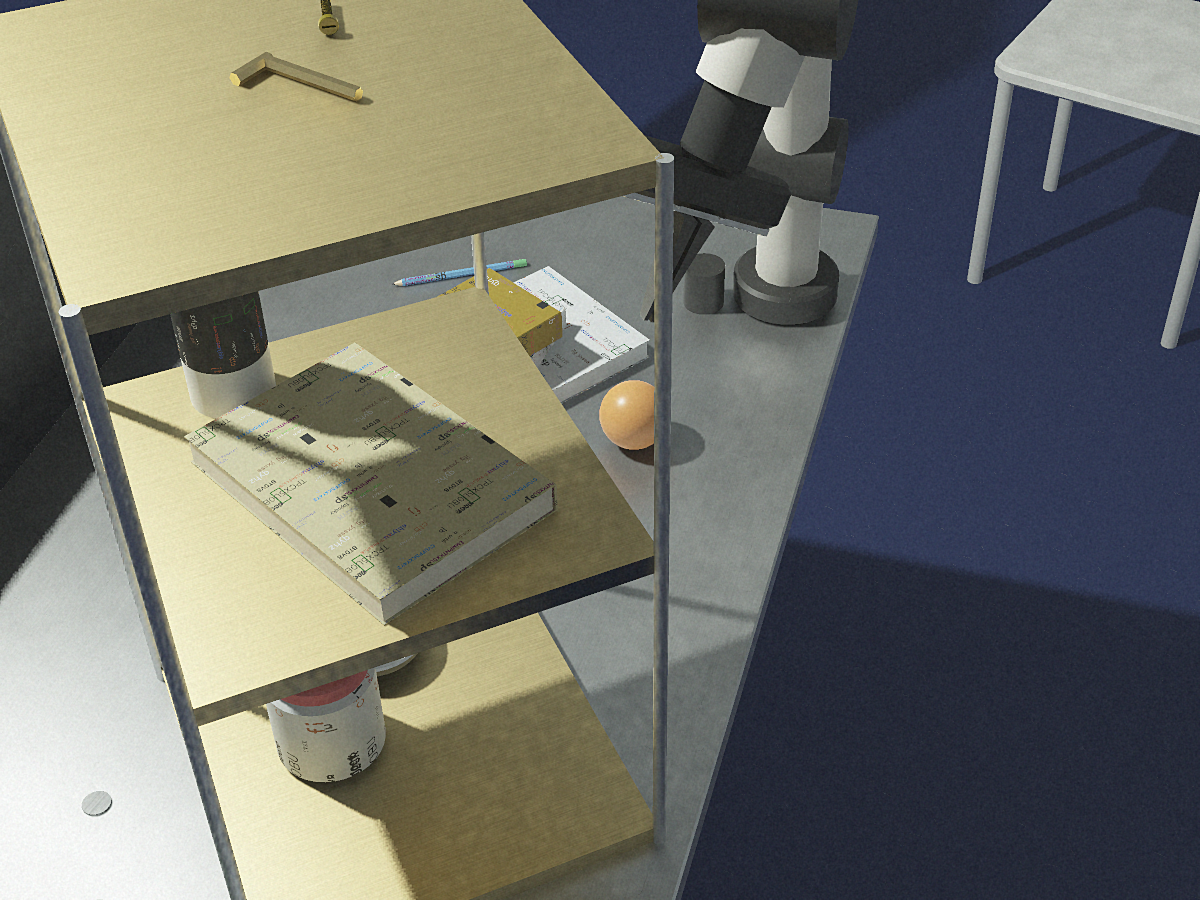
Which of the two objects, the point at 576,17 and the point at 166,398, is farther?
the point at 576,17

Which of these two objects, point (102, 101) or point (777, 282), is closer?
point (102, 101)

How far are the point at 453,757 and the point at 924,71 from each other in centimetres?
287.4

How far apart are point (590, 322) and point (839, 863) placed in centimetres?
92.2

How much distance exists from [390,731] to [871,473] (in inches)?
63.63

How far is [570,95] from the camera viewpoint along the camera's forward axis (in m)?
0.90

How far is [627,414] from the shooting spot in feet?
5.02

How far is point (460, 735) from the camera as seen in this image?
1300mm

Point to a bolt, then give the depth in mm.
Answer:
[327, 19], 952 mm

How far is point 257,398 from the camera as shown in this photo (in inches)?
44.40

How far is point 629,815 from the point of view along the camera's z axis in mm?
1241

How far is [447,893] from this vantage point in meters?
1.19

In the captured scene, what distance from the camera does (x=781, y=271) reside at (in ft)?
5.55

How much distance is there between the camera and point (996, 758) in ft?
7.67

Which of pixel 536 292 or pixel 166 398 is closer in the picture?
pixel 166 398

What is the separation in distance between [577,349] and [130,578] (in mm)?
537

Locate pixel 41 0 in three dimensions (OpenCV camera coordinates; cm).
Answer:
(-139.4, -112.2, 414.7)

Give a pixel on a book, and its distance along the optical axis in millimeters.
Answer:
[372, 480], 1064 millimeters

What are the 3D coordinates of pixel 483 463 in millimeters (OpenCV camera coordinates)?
(-75, 9, 1074)
